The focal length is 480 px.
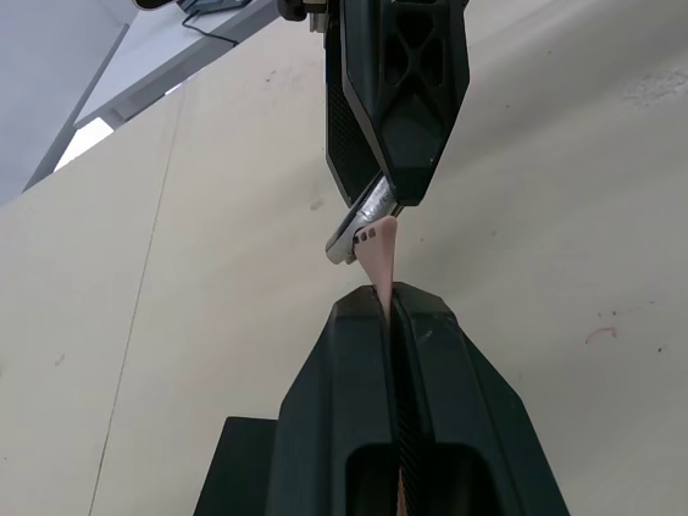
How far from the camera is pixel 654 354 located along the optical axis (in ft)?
0.533

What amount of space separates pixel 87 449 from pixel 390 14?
0.993ft

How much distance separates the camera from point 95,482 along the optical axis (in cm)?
27.0

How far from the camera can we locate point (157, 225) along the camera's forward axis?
418 mm

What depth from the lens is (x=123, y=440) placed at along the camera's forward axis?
27.7 cm

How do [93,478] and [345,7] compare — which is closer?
[345,7]

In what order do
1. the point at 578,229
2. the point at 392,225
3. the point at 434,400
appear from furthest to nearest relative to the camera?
1. the point at 578,229
2. the point at 392,225
3. the point at 434,400

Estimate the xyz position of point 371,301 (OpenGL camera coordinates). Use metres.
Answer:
(0.005, -0.008, -0.083)

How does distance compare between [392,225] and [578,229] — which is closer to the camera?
[392,225]

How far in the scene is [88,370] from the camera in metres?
0.340

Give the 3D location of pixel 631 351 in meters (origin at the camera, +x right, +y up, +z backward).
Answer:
(0.101, -0.033, -0.167)

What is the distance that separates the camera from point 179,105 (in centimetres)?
59.7

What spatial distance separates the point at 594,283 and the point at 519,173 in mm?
76

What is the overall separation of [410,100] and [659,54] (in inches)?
8.29

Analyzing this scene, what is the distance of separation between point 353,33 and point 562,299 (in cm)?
13.8

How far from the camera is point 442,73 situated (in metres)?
0.106

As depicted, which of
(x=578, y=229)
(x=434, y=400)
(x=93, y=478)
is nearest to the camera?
(x=434, y=400)

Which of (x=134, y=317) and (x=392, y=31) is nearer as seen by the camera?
(x=392, y=31)

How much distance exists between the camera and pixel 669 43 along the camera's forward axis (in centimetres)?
24.2

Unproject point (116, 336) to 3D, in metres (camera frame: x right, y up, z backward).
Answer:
(-0.164, -0.056, -0.346)

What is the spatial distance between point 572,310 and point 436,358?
14.0 cm

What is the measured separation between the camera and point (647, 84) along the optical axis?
23.4 cm
